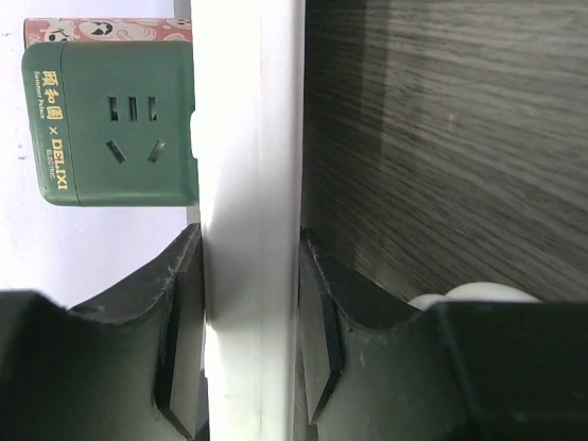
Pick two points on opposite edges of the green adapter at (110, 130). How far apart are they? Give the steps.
True size ~ 5.6 cm
Edges: (110, 43), (110, 205)
Size in pixels = 205 - 43 = 162 px
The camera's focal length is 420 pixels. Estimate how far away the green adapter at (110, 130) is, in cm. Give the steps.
Depth = focal length * true size / size in pixels = 420 * 5.6 / 162 = 14.5 cm
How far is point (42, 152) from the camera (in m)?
0.145
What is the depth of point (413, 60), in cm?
10.9
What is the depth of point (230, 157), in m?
0.113
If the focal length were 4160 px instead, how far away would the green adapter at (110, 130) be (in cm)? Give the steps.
Depth = focal length * true size / size in pixels = 4160 * 5.6 / 162 = 143.8 cm
